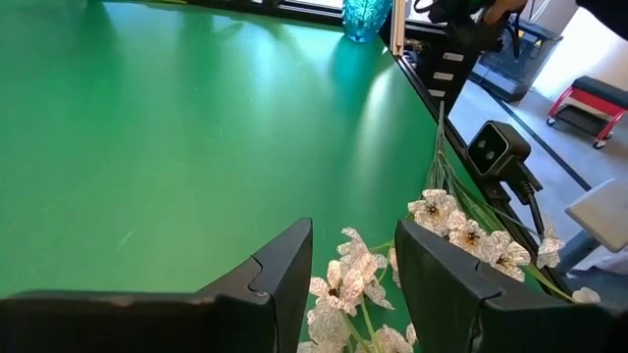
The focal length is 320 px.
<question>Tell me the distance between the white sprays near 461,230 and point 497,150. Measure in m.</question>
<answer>approximately 0.166 m</answer>
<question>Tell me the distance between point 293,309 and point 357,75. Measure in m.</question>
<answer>approximately 0.465 m</answer>
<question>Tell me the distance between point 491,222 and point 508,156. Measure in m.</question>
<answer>approximately 0.068 m</answer>
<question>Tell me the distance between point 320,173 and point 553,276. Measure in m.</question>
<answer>approximately 0.219 m</answer>
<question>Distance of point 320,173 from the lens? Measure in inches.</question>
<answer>approximately 12.1 in</answer>
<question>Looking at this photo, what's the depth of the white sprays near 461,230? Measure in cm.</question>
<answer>approximately 19.5 cm</answer>
